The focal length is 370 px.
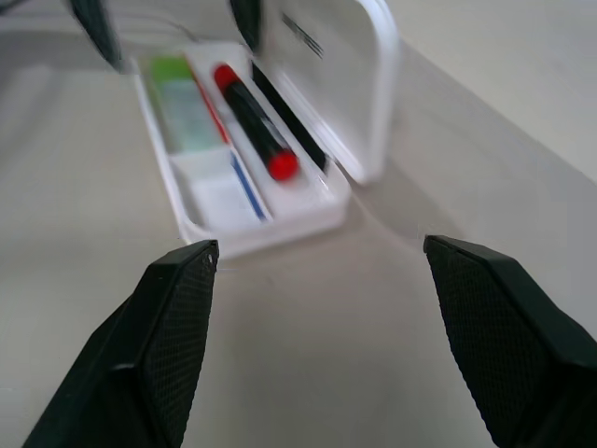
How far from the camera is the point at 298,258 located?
175 millimetres

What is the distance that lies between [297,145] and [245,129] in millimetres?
34

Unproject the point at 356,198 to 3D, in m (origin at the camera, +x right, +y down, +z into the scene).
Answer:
(0.036, -0.014, 0.208)

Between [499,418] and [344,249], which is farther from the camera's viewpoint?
[344,249]

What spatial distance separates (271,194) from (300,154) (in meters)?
0.04

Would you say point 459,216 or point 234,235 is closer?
point 234,235

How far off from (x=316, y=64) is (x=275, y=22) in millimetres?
62

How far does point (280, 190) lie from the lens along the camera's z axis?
8.13 inches

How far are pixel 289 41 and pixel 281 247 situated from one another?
13.4cm

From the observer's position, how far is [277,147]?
0.21m

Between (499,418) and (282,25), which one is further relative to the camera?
(282,25)

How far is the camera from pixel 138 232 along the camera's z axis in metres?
0.18

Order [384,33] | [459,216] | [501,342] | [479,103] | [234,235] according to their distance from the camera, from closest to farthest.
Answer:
[501,342] < [384,33] < [234,235] < [459,216] < [479,103]

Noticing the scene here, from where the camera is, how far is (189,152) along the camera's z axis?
0.21 metres

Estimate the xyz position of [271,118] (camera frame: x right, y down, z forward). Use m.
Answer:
(-0.015, -0.072, 0.251)

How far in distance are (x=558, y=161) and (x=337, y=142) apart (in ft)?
0.54

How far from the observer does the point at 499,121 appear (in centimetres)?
28.3

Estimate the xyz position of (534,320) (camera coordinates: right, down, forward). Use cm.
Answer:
(4.0, 1.6, 6.1)

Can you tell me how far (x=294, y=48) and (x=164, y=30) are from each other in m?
0.20

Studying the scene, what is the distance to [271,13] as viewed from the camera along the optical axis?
238 mm

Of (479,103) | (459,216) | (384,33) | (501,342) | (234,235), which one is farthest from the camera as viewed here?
(479,103)

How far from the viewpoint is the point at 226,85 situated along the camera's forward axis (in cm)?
25.6

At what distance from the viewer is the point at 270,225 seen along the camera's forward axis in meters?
0.17
